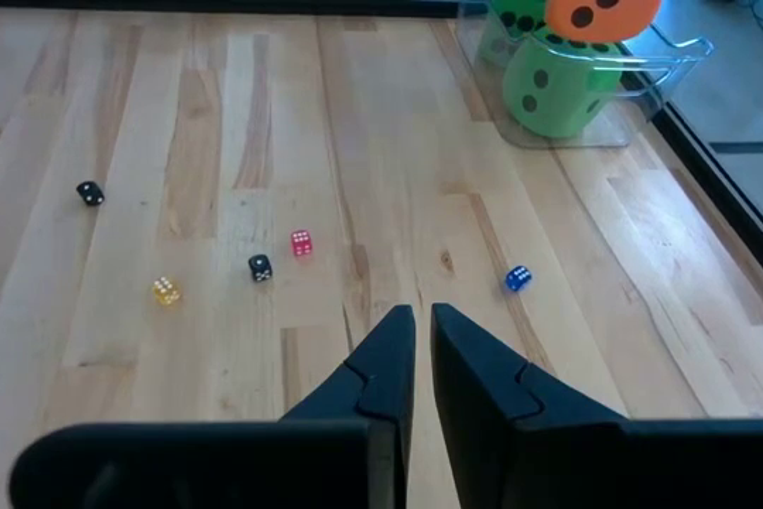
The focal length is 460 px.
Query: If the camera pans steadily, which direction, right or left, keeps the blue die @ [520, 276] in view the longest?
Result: right
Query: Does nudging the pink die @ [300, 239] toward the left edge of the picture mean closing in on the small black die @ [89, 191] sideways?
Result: yes
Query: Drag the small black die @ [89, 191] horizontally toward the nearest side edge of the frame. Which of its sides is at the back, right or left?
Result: right
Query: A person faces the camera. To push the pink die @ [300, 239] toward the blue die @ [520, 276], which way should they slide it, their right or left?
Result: left
